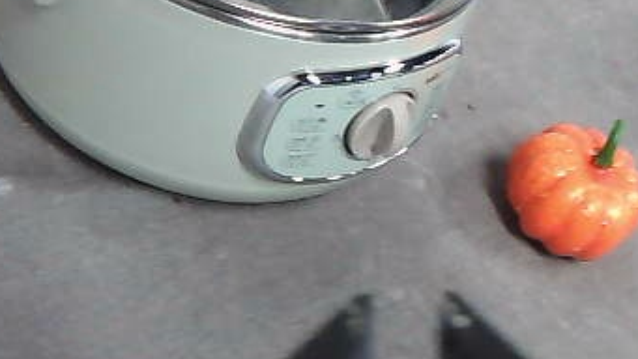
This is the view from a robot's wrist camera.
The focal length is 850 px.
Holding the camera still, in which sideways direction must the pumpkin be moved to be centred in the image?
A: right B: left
B

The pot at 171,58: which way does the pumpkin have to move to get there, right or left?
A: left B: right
A

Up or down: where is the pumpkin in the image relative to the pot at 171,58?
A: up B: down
B

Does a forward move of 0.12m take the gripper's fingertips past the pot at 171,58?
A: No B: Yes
A

